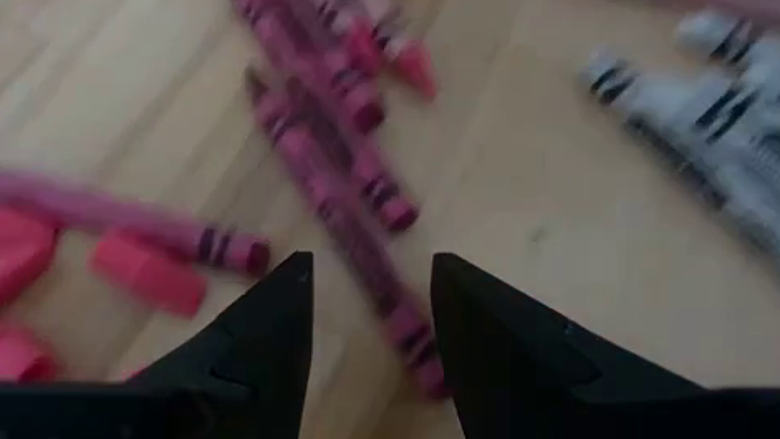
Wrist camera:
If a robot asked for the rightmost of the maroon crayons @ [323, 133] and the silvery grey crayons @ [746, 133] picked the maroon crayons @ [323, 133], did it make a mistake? yes
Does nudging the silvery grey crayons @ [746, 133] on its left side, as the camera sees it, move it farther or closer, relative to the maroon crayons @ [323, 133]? farther
